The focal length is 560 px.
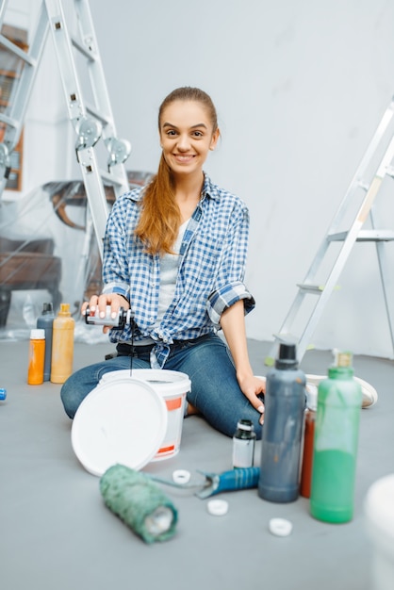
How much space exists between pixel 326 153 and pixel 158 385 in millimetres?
1971

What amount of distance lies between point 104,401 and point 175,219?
538mm

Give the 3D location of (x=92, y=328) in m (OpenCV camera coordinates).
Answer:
(-0.48, 0.15, 2.57)

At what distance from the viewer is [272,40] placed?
113 inches

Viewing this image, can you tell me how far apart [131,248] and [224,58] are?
78.6 inches

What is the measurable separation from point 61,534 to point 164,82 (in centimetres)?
295

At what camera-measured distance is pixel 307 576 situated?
74 cm

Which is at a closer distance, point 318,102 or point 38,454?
point 38,454

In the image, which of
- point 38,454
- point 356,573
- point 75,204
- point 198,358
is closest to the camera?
point 356,573

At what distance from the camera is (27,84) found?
236 centimetres

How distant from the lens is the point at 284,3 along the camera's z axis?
9.29ft

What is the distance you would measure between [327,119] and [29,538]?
243 cm

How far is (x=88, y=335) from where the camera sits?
2.50m

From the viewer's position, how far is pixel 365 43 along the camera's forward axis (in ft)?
8.54

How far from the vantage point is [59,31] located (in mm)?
2117

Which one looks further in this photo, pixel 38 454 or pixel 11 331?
pixel 11 331

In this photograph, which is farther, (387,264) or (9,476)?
(387,264)

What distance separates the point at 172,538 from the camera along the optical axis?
82cm

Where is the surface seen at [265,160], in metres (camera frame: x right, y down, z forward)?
(0.36, -0.71, 2.96)

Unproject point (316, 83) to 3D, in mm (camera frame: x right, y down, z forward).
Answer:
(584, -1036, 2756)

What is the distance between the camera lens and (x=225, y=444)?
1285 millimetres

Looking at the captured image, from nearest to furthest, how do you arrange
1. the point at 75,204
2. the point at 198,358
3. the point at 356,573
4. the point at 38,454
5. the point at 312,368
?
1. the point at 356,573
2. the point at 38,454
3. the point at 198,358
4. the point at 312,368
5. the point at 75,204

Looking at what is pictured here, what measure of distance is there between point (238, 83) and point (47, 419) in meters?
2.24
